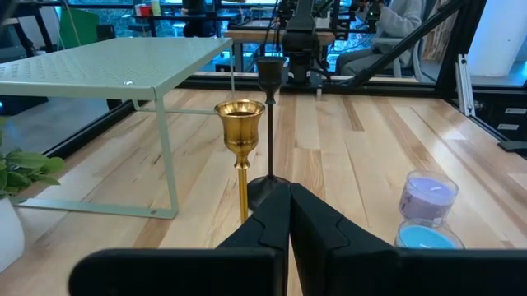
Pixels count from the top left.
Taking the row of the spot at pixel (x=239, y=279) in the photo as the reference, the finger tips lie above it.
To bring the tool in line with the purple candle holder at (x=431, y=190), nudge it right.
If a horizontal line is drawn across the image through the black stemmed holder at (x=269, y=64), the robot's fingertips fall below it.
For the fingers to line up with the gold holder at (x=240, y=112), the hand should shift 2.7 cm to the left.
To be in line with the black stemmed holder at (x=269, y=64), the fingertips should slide 0.6 cm to the left.
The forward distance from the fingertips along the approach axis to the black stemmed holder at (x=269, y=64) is 17.9 cm.
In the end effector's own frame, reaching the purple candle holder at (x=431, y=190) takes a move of 17.8 cm to the right, 9.0 cm down and 17.2 cm forward.
